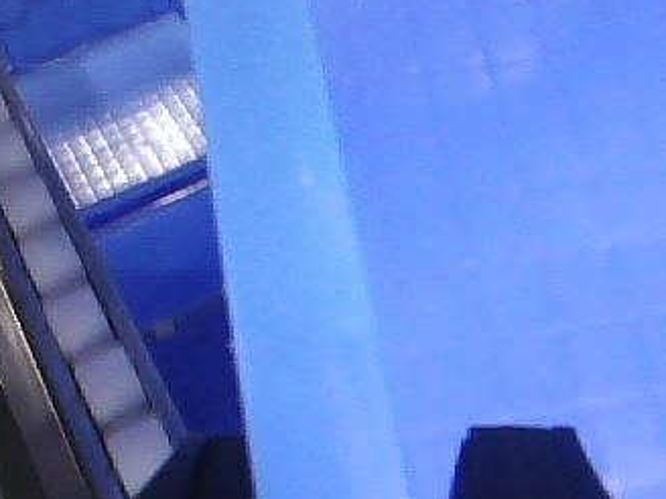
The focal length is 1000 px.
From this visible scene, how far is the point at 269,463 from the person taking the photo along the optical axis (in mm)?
102

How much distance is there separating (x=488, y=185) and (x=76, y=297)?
0.815ft

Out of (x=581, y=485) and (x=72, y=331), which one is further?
(x=72, y=331)

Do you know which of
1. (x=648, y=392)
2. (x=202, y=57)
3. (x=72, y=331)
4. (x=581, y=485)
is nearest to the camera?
(x=581, y=485)

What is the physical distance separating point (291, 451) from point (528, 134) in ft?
0.688

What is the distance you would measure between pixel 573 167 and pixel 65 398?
26.7cm

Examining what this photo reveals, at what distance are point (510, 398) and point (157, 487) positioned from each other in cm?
17.2

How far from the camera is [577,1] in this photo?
0.319m

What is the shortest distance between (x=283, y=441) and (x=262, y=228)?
27mm

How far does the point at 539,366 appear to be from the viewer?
0.877 feet

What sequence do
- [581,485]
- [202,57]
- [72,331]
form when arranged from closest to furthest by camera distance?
1. [581,485]
2. [202,57]
3. [72,331]

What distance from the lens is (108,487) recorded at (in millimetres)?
440

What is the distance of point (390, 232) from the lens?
291 mm

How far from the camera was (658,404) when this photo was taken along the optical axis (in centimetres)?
26.9

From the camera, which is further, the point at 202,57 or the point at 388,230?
the point at 388,230

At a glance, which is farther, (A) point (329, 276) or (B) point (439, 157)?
(B) point (439, 157)

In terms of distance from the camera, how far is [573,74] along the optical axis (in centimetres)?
30.5

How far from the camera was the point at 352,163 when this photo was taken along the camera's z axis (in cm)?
30.6

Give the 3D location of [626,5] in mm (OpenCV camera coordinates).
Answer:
(94, -79, 319)

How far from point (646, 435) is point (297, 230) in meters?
0.176

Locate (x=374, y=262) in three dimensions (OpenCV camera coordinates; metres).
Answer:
(0.012, 0.004, 0.293)

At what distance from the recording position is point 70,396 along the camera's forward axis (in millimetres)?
456

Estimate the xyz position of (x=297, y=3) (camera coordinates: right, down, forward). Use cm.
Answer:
(-0.5, -3.5, 14.1)
